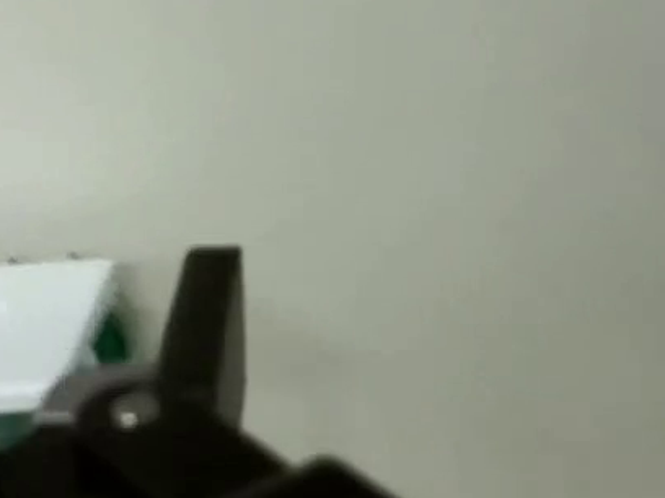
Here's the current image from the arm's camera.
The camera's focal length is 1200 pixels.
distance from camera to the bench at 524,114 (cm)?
57.3 cm.
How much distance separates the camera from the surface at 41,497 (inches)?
4.5 in.
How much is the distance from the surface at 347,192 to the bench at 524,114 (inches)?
3.8 in.
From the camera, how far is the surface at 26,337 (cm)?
56.6 cm.
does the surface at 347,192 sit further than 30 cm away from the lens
Yes.
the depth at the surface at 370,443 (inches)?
27.5 in.
